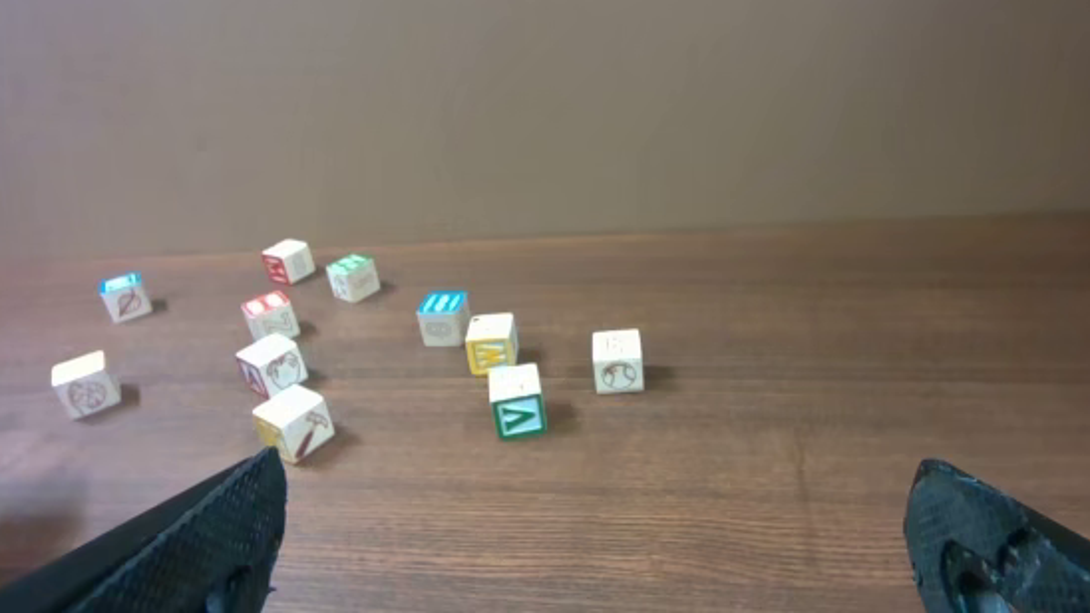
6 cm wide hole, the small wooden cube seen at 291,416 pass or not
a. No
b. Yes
b.

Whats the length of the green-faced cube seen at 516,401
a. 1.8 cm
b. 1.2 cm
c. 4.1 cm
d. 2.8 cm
c.

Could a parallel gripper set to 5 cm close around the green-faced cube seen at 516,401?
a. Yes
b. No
a.

